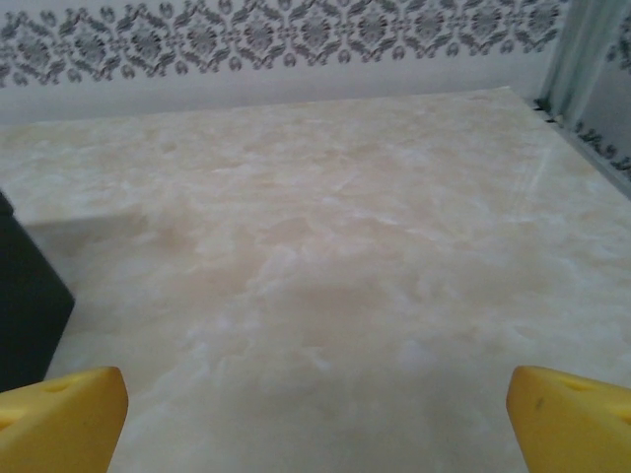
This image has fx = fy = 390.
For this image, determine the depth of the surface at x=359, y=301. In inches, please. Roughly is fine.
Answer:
9in.
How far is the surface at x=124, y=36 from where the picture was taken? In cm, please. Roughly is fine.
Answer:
Around 40cm.
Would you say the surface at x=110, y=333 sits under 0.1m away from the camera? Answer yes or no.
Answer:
No
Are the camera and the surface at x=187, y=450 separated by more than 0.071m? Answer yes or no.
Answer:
Yes
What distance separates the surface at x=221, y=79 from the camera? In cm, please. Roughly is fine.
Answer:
Estimated at 43cm.
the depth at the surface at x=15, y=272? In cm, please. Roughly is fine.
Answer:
Roughly 19cm from the viewpoint.
